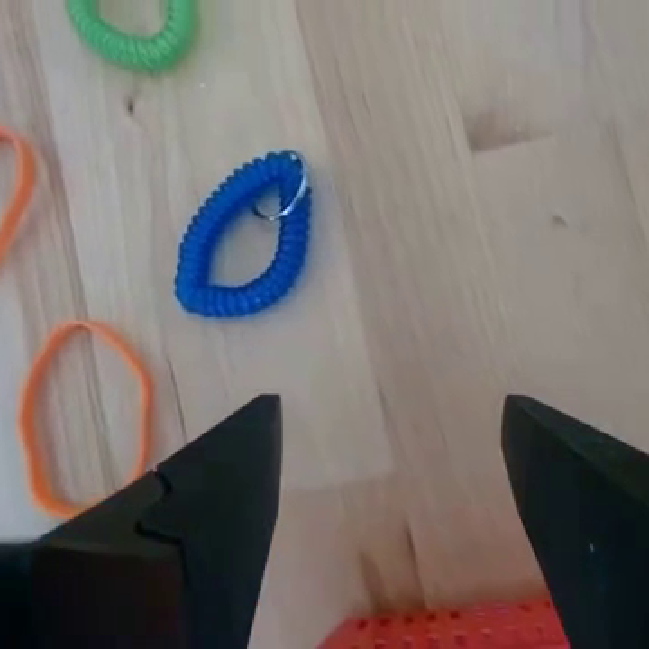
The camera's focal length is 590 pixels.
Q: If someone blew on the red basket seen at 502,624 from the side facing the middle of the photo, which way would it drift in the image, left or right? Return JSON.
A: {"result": "right"}
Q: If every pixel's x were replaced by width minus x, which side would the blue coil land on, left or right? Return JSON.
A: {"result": "right"}
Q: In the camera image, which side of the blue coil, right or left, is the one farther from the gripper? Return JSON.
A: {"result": "left"}
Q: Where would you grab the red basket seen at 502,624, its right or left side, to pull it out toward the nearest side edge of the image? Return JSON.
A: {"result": "right"}
